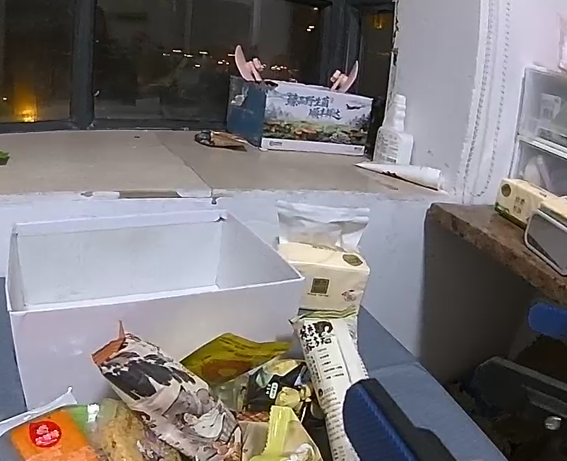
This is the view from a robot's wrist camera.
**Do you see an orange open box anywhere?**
no

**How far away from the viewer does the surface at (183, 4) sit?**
103cm

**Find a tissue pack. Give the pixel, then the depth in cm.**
(325, 277), 60cm

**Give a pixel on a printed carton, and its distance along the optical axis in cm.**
(311, 114), 102cm

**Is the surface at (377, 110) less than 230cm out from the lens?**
yes

